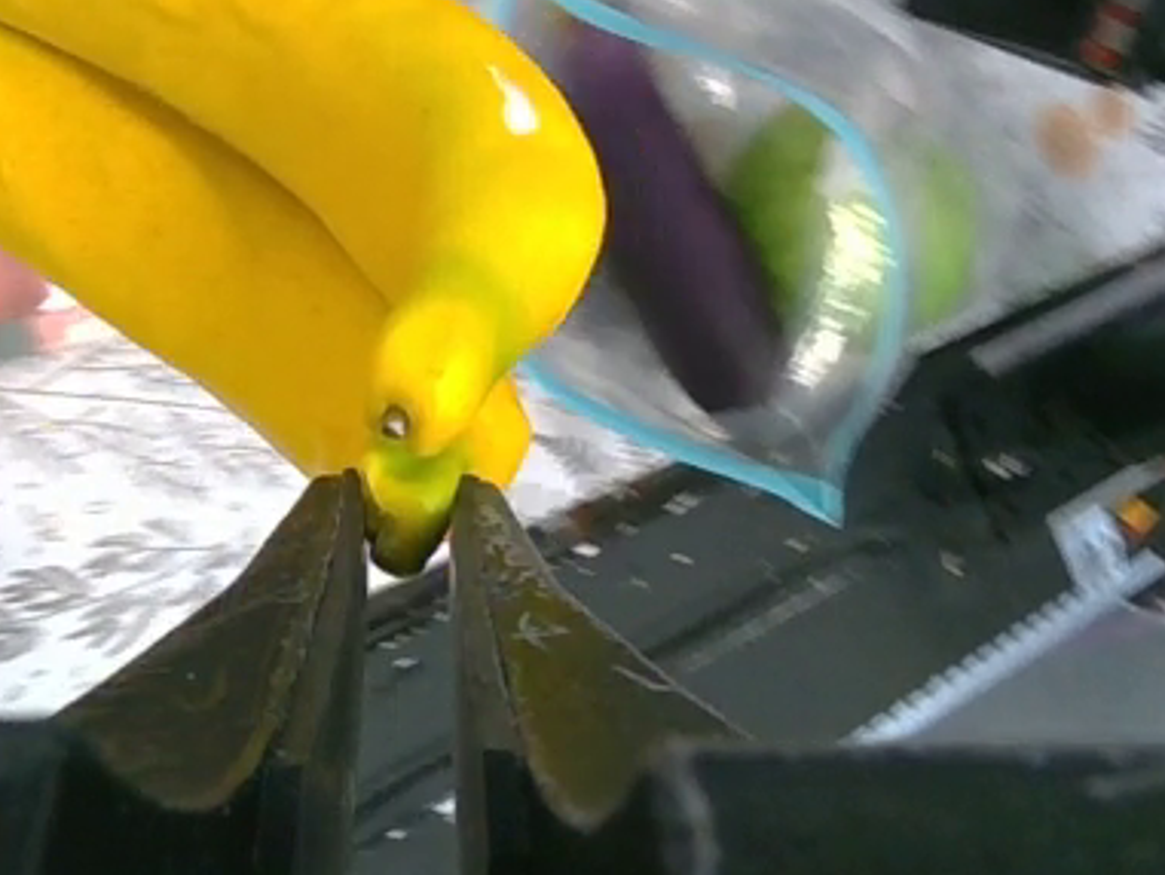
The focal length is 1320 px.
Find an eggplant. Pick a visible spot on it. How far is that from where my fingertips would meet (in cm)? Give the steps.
Where the fingertips would meet: pixel (406, 504), depth ≈ 14.9 cm
Eggplant: pixel (683, 270), depth ≈ 49.0 cm
Forward = object depth − fingertip depth = 49.0 − 14.9 = 34.1 cm
Right of the fingertips ≈ 9.8 cm
Down from the fingertips ≈ -4.4 cm
Total distance = √(forward² + right² + down²) = √(34.1² + 9.8² + (-4.4)²) = 35.8 cm
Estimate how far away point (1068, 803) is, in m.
0.033
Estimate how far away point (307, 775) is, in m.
0.079
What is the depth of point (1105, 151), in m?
0.654
